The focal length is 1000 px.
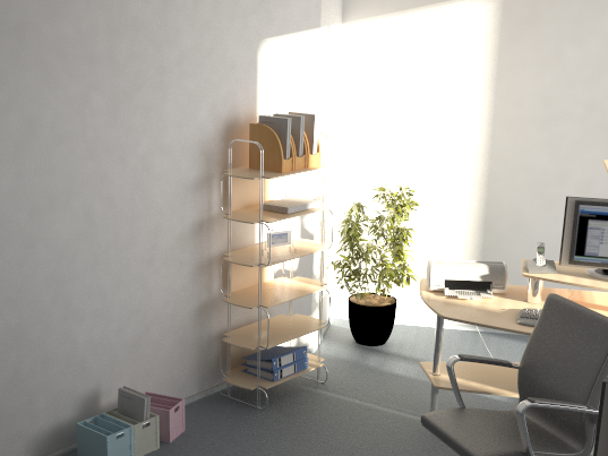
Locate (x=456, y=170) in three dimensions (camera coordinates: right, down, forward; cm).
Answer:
(105, -40, 721)

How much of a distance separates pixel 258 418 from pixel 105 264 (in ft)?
4.26

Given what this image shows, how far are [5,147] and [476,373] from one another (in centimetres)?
290

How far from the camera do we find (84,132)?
16.4 feet

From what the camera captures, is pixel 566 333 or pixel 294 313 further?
pixel 294 313

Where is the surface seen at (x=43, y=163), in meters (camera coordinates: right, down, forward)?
(-1.27, -0.32, 4.83)

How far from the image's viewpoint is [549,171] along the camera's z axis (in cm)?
709

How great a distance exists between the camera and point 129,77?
5.19 meters

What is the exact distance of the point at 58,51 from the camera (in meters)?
4.80

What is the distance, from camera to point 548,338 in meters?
4.59

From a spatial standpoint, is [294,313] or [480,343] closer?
[294,313]

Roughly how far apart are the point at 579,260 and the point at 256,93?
205 cm

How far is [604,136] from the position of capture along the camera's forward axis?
6.97 m

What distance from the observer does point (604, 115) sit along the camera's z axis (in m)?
6.94

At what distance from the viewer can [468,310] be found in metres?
5.44

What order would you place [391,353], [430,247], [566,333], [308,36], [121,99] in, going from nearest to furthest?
1. [566,333]
2. [121,99]
3. [308,36]
4. [391,353]
5. [430,247]

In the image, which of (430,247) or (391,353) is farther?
(430,247)

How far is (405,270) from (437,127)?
1057 millimetres

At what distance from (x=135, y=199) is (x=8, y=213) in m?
0.82

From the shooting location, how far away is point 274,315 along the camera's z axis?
6477mm

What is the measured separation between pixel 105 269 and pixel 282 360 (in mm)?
1304

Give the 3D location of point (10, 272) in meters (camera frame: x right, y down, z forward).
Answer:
(-1.42, 0.21, 4.76)

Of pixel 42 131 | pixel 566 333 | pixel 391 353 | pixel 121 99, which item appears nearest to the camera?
pixel 566 333
